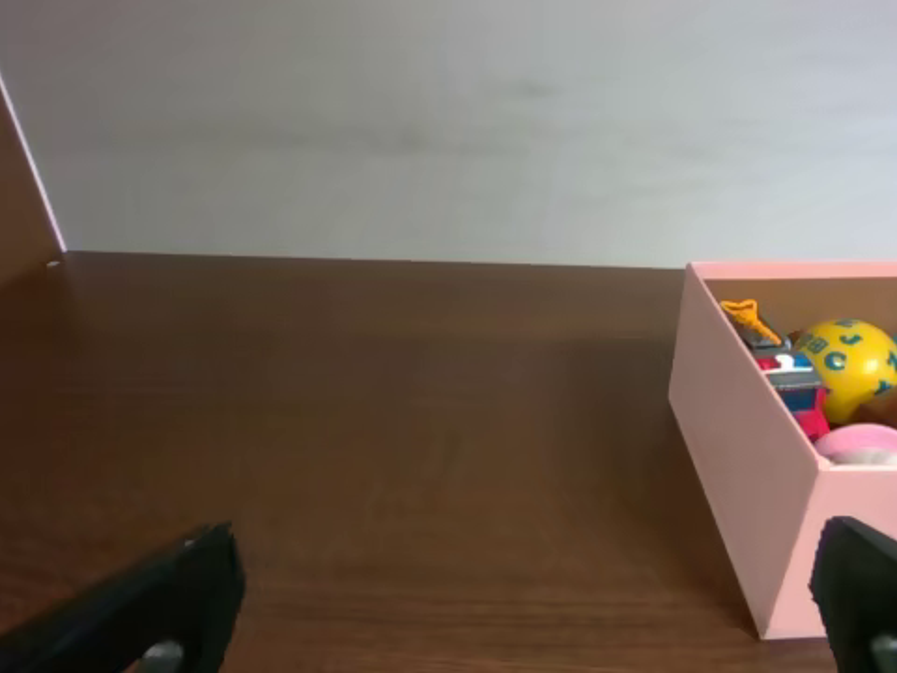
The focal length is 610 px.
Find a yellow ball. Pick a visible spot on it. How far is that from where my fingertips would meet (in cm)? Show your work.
Where the fingertips would meet: pixel (528, 552), depth ≈ 9.5 cm
Yellow ball: pixel (856, 357), depth ≈ 35.1 cm
Ahead = object depth − fingertip depth = 35.1 − 9.5 = 25.6 cm
Right of the fingertips ≈ 18.8 cm
Down from the fingertips ≈ -2.2 cm
Distance = √(ahead² + right² + down²) = √(25.6² + 18.8² + (-2.2)²) = 31.8 cm
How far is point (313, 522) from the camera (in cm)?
32.7
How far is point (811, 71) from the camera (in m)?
0.528
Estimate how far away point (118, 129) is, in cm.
60.4
